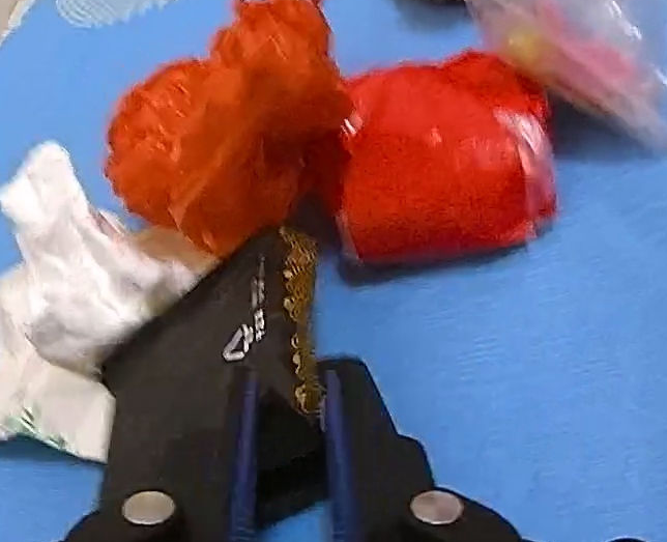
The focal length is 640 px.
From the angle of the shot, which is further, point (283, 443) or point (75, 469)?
point (75, 469)

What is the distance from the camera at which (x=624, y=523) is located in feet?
0.37

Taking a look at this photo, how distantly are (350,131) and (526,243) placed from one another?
57mm

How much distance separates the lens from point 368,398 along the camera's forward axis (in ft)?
0.36

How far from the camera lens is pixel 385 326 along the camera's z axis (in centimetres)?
16.9

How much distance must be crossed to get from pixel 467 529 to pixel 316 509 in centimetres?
7.9

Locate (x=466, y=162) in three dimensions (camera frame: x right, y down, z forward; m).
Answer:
(0.034, -0.027, 0.158)

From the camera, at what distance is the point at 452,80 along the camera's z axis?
0.17 meters

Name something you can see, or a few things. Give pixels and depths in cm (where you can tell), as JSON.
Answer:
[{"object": "crumpled white bag", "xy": [58, 280], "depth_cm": 18.8}, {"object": "clear plastic bag", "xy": [586, 36]}, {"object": "blue counter", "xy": [654, 342], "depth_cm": 12.9}, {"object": "crumpled orange bag", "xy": [224, 135], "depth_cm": 15.2}]

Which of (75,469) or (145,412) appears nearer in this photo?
(145,412)

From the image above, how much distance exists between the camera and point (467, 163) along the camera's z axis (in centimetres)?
15.8

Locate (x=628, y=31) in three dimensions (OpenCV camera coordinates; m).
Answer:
(0.084, -0.065, 0.156)

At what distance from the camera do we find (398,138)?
0.17 meters

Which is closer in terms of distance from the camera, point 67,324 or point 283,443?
point 283,443

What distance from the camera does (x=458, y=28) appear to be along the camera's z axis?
22.2 cm

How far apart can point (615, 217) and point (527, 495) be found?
0.07 m

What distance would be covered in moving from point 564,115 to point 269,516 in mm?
136

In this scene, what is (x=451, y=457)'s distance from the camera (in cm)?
14.0
